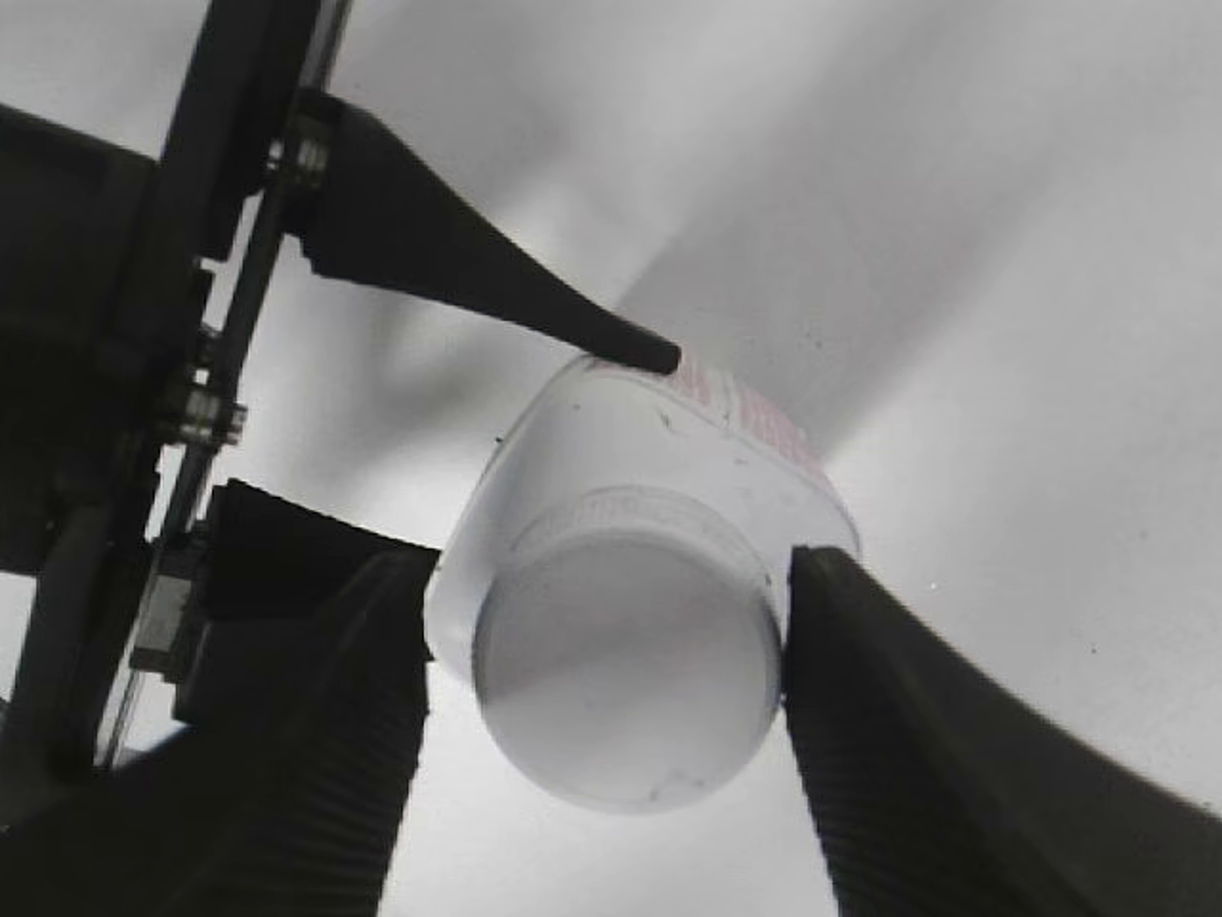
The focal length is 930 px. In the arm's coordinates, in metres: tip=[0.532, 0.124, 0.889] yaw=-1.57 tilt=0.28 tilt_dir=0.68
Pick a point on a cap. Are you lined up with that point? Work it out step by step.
Cap: pixel (627, 675)
Going straight down, the gripper lands at: (606, 621)
Gap right in the image: about 0.004 m
Gap up in the image: about -0.004 m
Image right, in the arm's axes = (cos(yaw), sin(yaw)) = (cos(-1.57), sin(-1.57)) = (0.001, -1.000)
Image up, in the arm's axes = (-sin(yaw), cos(yaw)) = (1.000, 0.001)
Move = gap right * image right + gap up * image up = 0.004 * (0.001, -1.000) + (-0.004) * (1.000, 0.001) = (-0.004, -0.004) m
Goal = tip + move = (0.532, 0.124) + (-0.004, -0.004) = (0.528, 0.120) m
Length of the move = sqrt((-0.004)^2 + (-0.004)^2) = 0.006 m
Lined up (within 0.02 m)? 0.006 < 0.02, so yes
